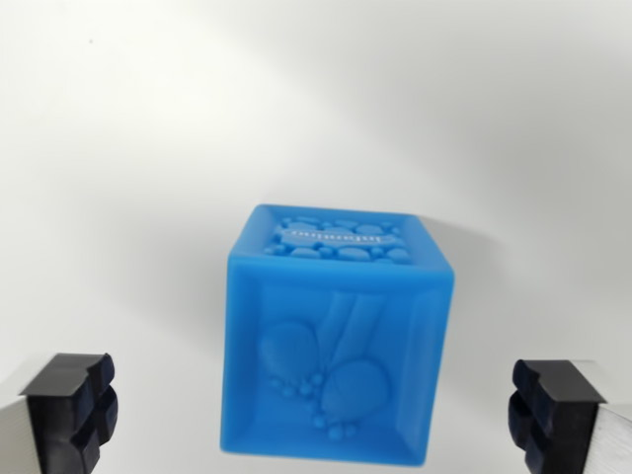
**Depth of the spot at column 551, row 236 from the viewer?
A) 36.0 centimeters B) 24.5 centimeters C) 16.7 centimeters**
C

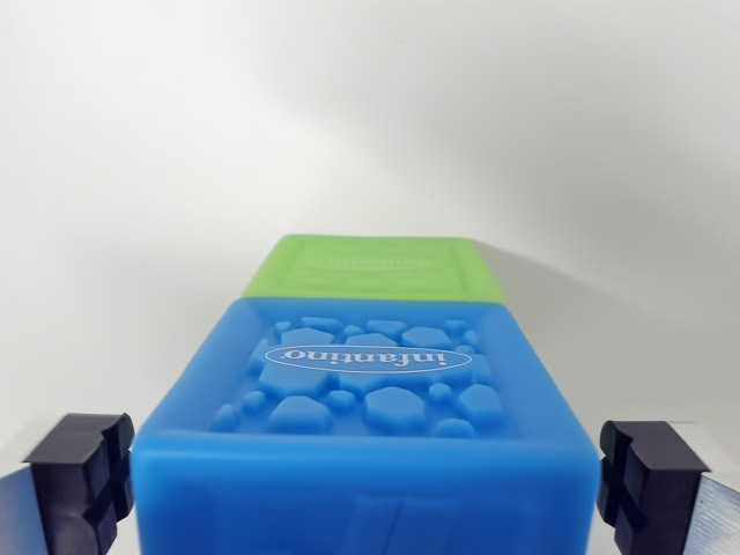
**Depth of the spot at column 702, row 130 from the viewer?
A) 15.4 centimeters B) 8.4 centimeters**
A

